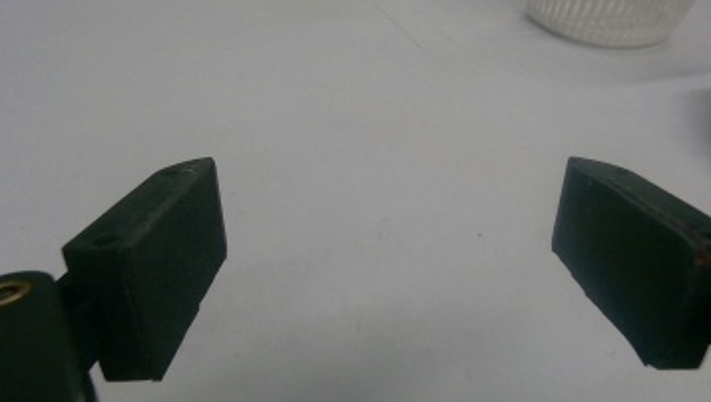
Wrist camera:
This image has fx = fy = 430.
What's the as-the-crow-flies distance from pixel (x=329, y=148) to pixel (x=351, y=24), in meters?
Straight line: 0.154 m.
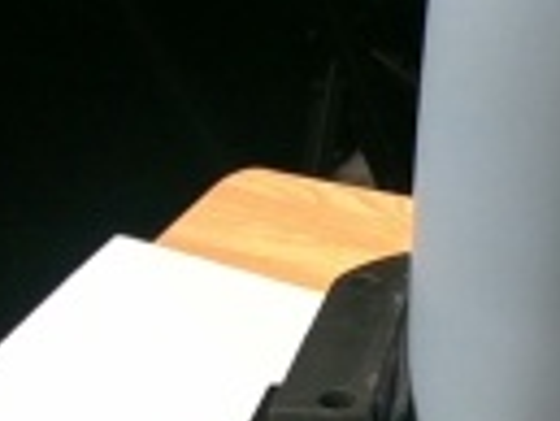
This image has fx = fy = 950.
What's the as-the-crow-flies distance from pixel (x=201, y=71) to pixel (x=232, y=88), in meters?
Straight line: 0.059 m.
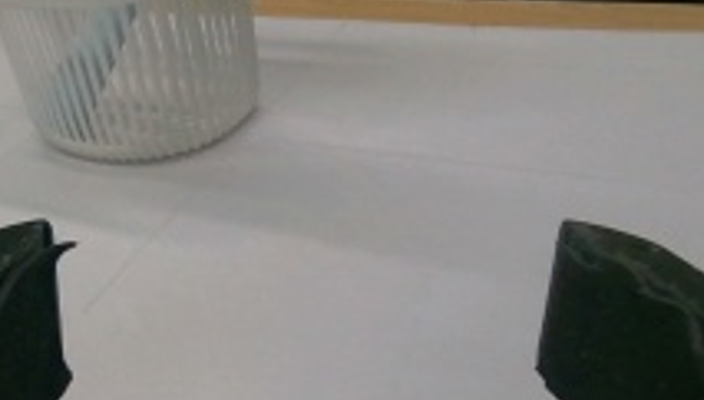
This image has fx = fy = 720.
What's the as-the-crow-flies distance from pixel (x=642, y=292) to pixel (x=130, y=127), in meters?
Straight line: 0.280 m.
